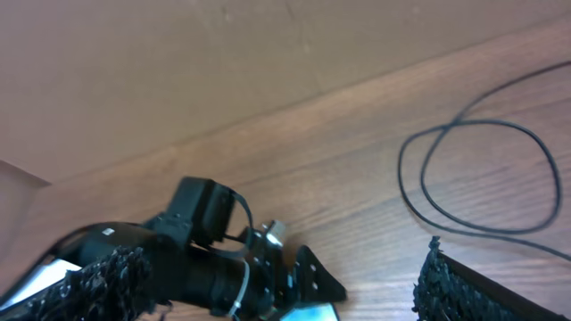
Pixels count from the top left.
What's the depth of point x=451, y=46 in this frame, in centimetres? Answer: 53.3 cm
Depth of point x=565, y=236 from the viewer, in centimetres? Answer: 33.7 cm
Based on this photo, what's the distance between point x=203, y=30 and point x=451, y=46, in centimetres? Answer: 44.8 cm
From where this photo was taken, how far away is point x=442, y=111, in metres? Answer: 0.482 m
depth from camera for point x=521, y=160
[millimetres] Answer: 397 mm
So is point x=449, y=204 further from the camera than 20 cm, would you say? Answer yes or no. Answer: yes
